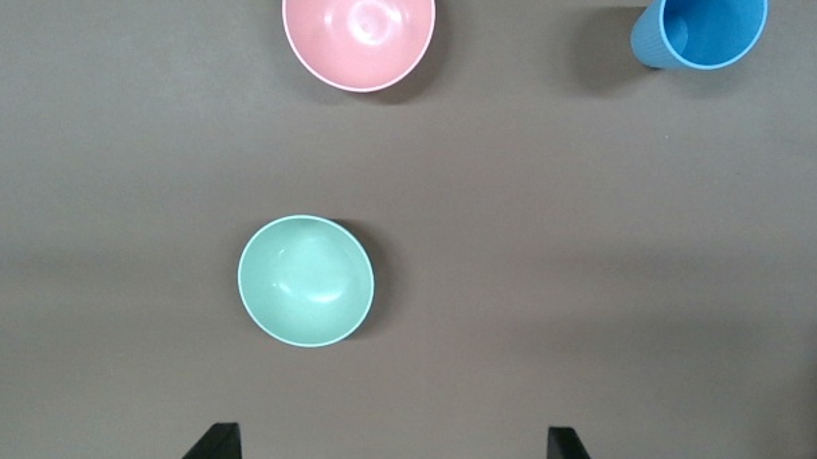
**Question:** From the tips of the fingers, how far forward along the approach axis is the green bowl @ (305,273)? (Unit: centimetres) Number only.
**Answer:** 40.1

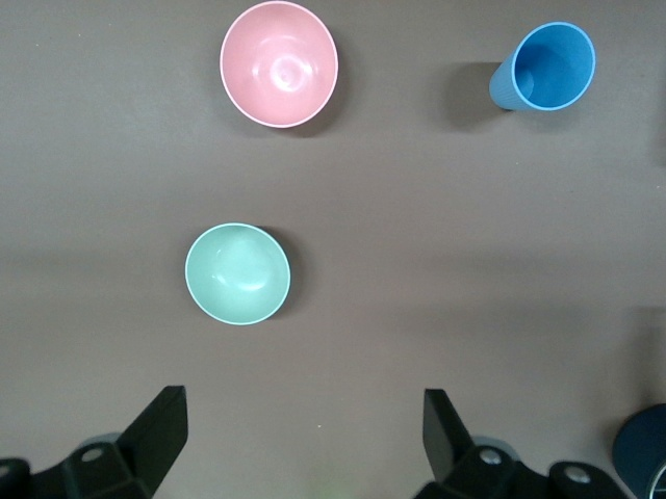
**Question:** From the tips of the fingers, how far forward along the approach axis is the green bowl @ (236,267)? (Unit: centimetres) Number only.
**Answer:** 40.1

